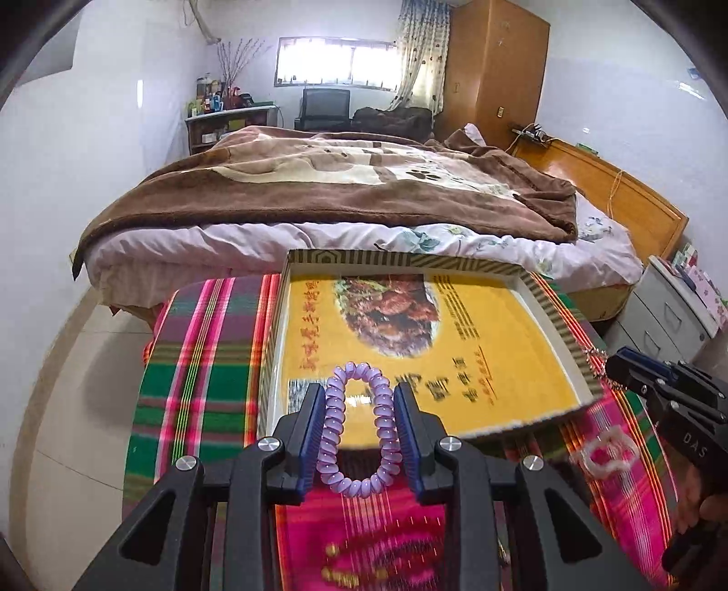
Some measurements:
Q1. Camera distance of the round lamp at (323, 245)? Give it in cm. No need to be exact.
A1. I can't see the round lamp here.

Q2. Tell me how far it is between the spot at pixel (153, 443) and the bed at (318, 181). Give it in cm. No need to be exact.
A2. The straight-line distance between the spot at pixel (153, 443) and the bed at (318, 181) is 76 cm.

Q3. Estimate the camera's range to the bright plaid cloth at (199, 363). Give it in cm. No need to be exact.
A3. The range from the camera to the bright plaid cloth at (199, 363) is 23 cm.

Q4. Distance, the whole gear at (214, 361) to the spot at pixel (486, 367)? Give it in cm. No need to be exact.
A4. I can't find the whole gear in this picture.

